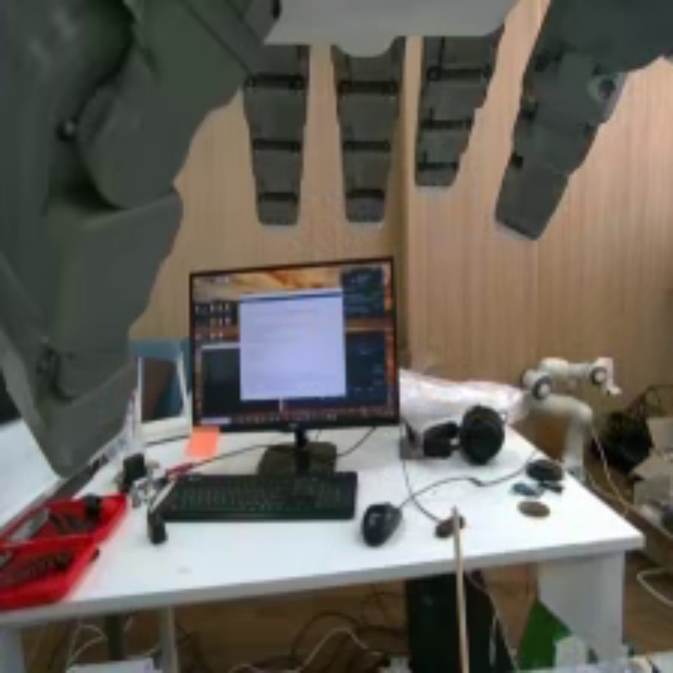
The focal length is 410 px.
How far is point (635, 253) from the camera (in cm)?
272.5
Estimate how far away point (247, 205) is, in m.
2.626
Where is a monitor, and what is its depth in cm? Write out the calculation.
Position in the image: (307, 347)
Edge pixels: (195, 369), (396, 362)
Apparent span = sqrt((396 - 195)^2 + (369 - 362)^2) = 201 px
Physical span: about 51.6 cm
Distance = focal length * physical span / apparent span = 410 * 51.6 / 201 = 105.3 cm
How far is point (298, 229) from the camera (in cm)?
265.7
